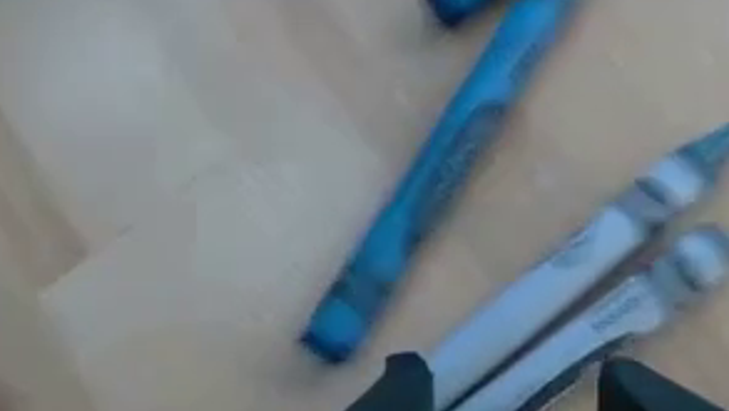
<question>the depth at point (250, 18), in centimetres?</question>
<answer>15.7 centimetres</answer>
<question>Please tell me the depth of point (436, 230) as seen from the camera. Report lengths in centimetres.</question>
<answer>13.5 centimetres</answer>
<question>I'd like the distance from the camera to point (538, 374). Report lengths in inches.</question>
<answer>4.6 inches</answer>
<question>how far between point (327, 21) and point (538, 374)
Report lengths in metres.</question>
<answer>0.076 metres</answer>
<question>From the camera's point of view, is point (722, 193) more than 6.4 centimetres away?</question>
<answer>yes</answer>
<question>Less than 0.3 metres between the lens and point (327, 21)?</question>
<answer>yes</answer>
